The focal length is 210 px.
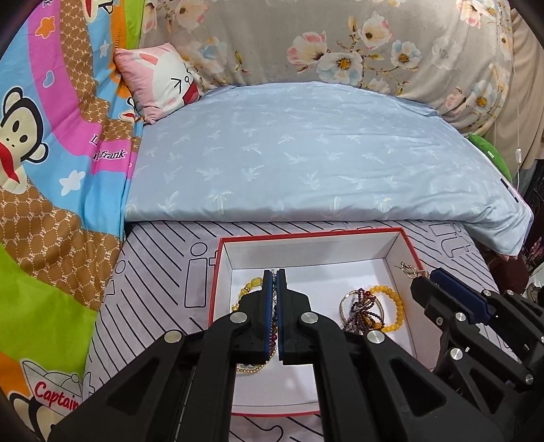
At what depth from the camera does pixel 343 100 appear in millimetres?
743

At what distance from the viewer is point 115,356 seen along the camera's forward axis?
0.577ft

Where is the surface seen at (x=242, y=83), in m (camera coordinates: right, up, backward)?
(-0.140, 0.650, -0.856)

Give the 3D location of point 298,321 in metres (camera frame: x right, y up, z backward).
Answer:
(0.010, -0.040, -0.078)

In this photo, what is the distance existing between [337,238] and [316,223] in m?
0.081

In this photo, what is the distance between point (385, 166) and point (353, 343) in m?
0.425

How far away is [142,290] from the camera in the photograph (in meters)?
0.251

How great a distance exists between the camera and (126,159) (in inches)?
14.96

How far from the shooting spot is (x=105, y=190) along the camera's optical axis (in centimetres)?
31.8

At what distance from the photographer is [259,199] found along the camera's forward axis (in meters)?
0.326

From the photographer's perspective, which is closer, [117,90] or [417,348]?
[417,348]

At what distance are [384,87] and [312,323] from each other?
1157 millimetres

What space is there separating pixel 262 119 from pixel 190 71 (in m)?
0.537

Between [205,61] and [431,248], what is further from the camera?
[205,61]

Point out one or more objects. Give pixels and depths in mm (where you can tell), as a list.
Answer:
- cartoon monkey blanket (48, 152)
- small pink pillow (160, 81): 575 mm
- floral cover (342, 36)
- light blue folded quilt (308, 159): 407 mm

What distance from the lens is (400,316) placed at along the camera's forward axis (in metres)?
0.214

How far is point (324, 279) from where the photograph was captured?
265mm

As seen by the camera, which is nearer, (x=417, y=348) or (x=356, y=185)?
(x=417, y=348)
